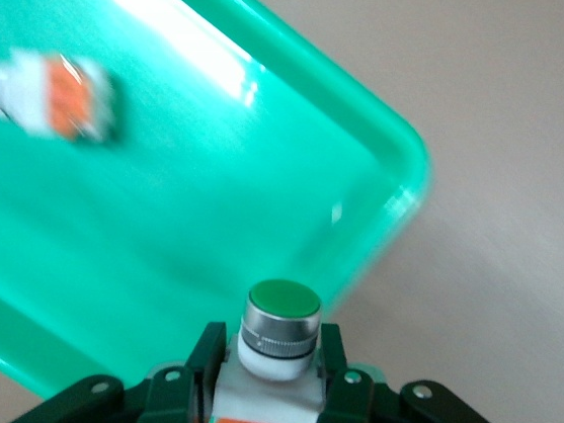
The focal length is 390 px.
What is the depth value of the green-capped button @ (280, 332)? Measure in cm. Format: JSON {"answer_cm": 12.8}
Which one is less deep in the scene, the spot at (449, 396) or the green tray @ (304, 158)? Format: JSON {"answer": "spot at (449, 396)"}
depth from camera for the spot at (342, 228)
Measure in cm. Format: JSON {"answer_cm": 22.3}
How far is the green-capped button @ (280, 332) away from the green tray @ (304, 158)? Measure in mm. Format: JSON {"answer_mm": 120}
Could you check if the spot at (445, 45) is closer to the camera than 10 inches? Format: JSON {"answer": true}
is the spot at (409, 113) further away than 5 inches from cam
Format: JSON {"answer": true}
